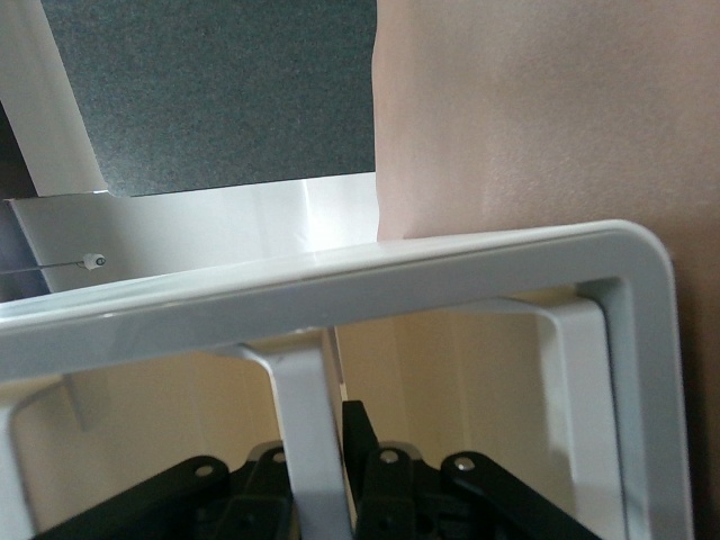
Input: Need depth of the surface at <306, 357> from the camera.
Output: Approx. 3.8 inches
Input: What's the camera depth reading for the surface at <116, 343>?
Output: Approx. 3.5 inches
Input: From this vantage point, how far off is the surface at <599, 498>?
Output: Approx. 4.3 inches
